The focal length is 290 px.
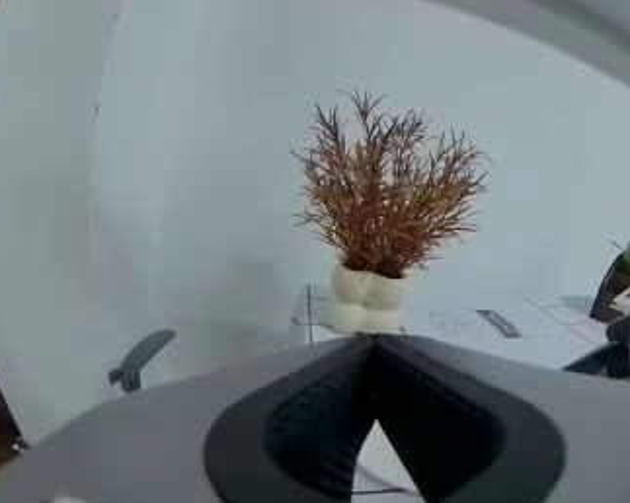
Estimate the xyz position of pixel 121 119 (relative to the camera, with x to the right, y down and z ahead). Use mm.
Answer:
(-314, -191, 411)

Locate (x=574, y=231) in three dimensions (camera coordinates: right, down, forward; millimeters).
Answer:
(618, -26, 538)

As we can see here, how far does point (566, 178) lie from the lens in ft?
1.641

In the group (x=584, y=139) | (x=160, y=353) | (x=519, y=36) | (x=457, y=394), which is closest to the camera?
(x=457, y=394)

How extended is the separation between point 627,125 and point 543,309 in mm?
569

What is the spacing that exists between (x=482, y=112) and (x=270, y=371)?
0.599m

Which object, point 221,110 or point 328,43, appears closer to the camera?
point 328,43

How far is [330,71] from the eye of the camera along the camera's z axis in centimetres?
47.4

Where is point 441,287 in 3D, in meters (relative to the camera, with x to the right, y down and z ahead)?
(0.267, 0.084, 0.594)

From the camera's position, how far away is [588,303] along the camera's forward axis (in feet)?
1.485

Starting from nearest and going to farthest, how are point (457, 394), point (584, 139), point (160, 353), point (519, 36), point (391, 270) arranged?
point (457, 394) → point (391, 270) → point (519, 36) → point (584, 139) → point (160, 353)

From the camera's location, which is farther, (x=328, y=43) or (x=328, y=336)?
(x=328, y=43)

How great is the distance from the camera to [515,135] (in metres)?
0.482

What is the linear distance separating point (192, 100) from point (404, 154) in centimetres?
42.3

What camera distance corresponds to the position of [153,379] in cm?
70.4

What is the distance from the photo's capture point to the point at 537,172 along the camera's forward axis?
50.2 cm

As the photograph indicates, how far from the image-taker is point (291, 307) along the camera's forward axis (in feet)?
2.046

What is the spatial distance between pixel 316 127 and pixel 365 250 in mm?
302

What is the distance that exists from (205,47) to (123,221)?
347 millimetres

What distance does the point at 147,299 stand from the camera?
2.041ft

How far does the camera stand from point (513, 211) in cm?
53.3

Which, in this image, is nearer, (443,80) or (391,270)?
(391,270)

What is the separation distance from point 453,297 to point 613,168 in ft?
1.782
